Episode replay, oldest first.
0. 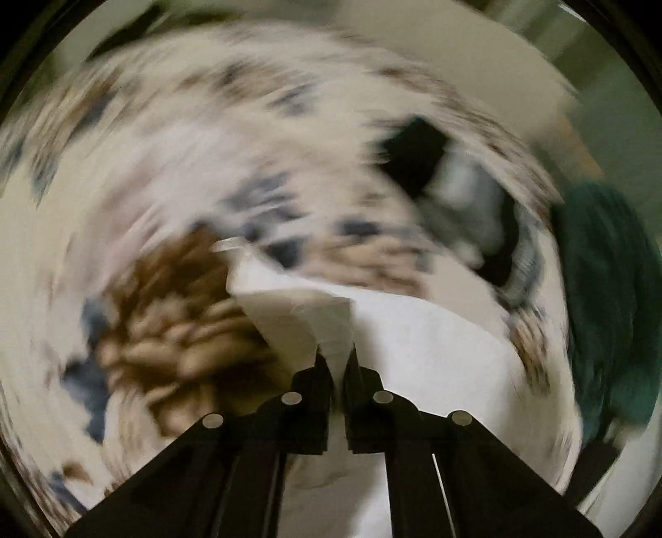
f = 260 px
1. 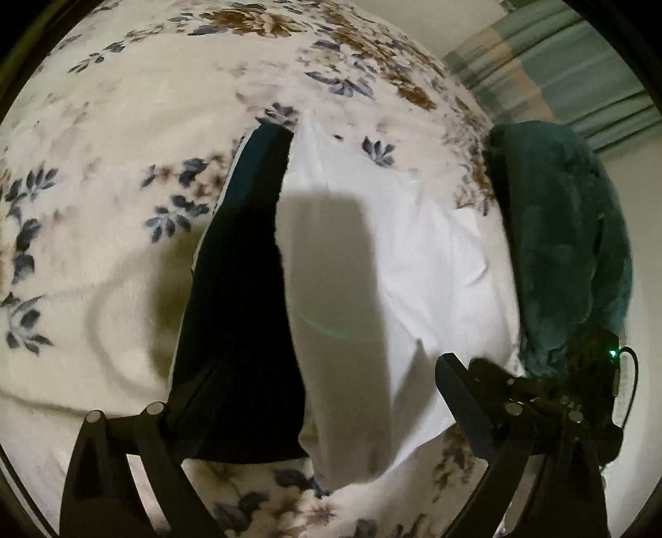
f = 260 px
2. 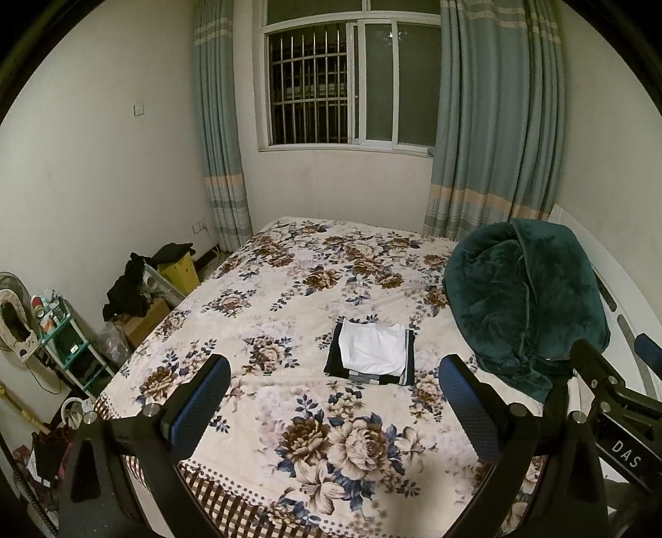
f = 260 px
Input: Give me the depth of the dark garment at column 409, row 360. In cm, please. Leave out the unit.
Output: 78.5
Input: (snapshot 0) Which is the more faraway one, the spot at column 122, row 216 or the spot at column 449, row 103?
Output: spot at column 449, row 103
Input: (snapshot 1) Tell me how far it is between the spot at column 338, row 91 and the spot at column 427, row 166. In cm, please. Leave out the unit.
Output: 14.8
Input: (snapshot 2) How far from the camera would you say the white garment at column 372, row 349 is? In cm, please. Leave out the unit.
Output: 80.1
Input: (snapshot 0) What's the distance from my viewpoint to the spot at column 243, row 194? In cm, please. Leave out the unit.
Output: 19.5
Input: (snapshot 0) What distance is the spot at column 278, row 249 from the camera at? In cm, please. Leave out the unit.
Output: 18.9
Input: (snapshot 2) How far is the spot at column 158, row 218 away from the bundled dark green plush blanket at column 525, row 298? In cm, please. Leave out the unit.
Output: 235.5
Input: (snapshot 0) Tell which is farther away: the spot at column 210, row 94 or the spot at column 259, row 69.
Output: spot at column 259, row 69
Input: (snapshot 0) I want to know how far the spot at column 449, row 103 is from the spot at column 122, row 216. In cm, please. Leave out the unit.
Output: 84.9
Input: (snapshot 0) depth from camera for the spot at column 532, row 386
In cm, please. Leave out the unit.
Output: 26.3
